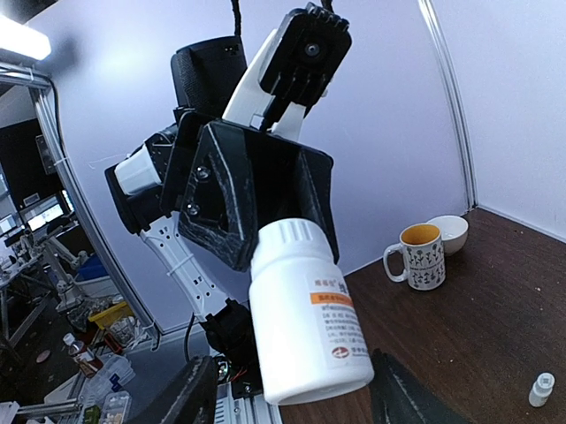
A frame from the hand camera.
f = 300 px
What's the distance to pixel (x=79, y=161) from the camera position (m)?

0.585 m or so.

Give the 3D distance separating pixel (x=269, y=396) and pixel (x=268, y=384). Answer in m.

My estimate is 0.004 m.

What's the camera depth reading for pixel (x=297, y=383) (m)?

0.069 m or so.

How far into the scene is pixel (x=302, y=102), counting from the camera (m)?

Roughly 0.157 m from the viewpoint.

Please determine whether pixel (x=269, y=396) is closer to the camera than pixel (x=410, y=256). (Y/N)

Y

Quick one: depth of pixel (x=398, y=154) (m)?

0.743 m, roughly.

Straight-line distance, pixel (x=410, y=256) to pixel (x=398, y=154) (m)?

The distance is about 0.310 m.

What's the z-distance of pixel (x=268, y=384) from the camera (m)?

Maybe 0.076 m.

